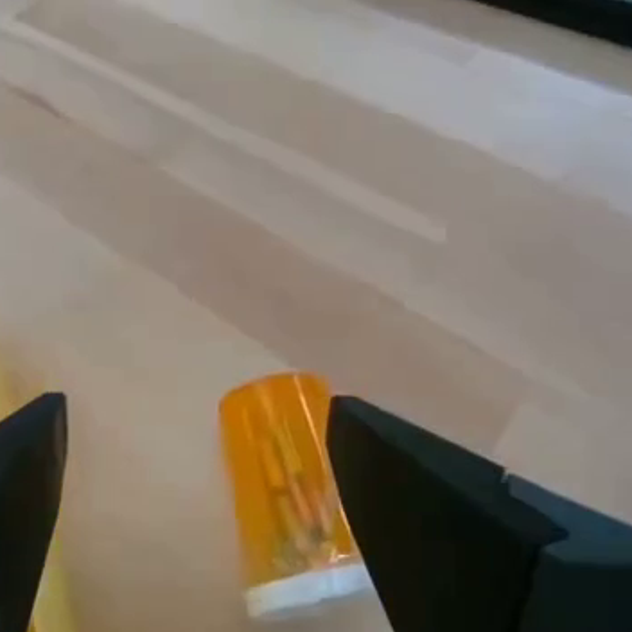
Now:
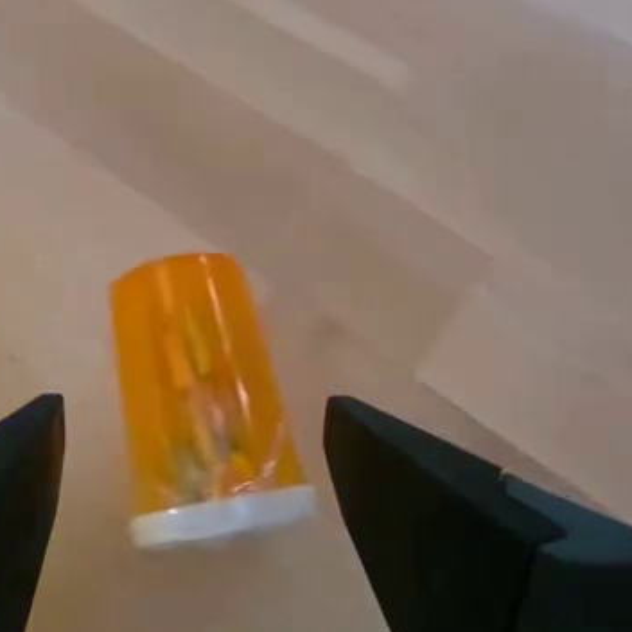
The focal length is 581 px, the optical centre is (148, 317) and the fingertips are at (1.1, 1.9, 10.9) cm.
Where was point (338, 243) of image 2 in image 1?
[400, 369]
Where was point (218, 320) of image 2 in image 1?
[309, 429]
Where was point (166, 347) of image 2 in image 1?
[264, 452]
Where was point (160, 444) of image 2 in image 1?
[267, 535]
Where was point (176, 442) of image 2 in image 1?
[278, 533]
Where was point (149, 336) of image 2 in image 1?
[254, 442]
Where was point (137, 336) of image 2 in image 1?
[244, 443]
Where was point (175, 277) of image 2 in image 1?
[273, 392]
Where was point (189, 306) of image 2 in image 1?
[286, 417]
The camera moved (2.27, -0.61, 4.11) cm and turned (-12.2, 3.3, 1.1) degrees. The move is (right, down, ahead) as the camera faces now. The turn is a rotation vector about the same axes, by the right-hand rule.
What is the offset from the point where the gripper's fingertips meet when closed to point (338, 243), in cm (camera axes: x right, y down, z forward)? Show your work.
Same point in image 1: (400, 369)
Lens distortion: small
With the camera's turn undone = (400, 369) rotated by (12.2, -3.3, -1.1) degrees = (362, 241)
Disparity in x = 362 − 338 = 24 px
Pixels from centre = 362 − 148 = 214 px
Depth = (focal length × move right − pixels from centre × move ahead) ÷ disparity = (581 × 2.27 − 214 × 4.11) ÷ 24 = (1318.87 − 879.54) ÷ 24 = 439.33 ÷ 24 = 18.3 cm
Right of the camera = (x − centre x) × depth ÷ focal length = (338 − 148) × 18.3 ÷ 581 = 6.0 cm
Down from the camera = (y − centre y) × depth ÷ focal length = (243 − 317) × 18.3 ÷ 581 = -2.3 cm
From the fingertips = (right, down, depth) − fingertips = (6.0, -2.3, 18.3) − (1.1, 1.9, 10.9) = (4.9, -4.2, 7.4) cm
Between the fingers? no
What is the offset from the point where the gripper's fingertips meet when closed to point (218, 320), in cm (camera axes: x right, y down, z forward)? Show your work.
Same point in image 1: (309, 429)
Lens distortion: small
With the camera's turn undone = (309, 429) rotated by (12.2, -3.3, -1.1) degrees = (272, 301)
Disparity in x = 272 − 218 = 54 px
Pixels from centre = 272 − 148 = 124 px
Depth = (focal length × move right − pixels from centre × move ahead) ÷ disparity = (581 × 2.27 − 124 × 4.11) ÷ 54 = (1318.87 − 509.64) ÷ 54 = 809.23 ÷ 54 = 15.0 cm
Right of the camera = (x − centre x) × depth ÷ focal length = (218 − 148) × 15.0 ÷ 581 = 1.8 cm
Down from the camera = (y − centre y) × depth ÷ focal length = (320 − 317) × 15.0 ÷ 581 = 0.1 cm
From the fingertips = (right, down, depth) − fingertips = (1.8, 0.1, 15.0) − (1.1, 1.9, 10.9) = (0.7, -1.8, 4.1) cm
Between the fingers? no
